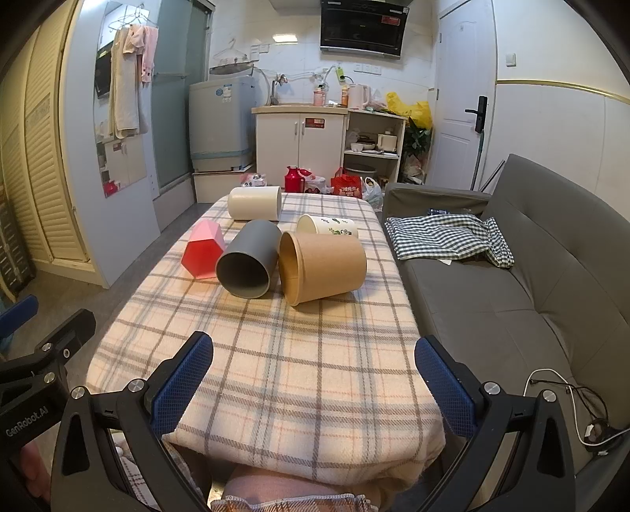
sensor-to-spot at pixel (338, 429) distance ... 17.2cm
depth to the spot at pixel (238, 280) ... 31.6cm
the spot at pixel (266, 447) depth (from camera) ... 15.4cm
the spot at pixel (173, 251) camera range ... 38.0cm
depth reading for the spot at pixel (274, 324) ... 27.0cm
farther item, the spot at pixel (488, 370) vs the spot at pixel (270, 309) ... The spot at pixel (488, 370)
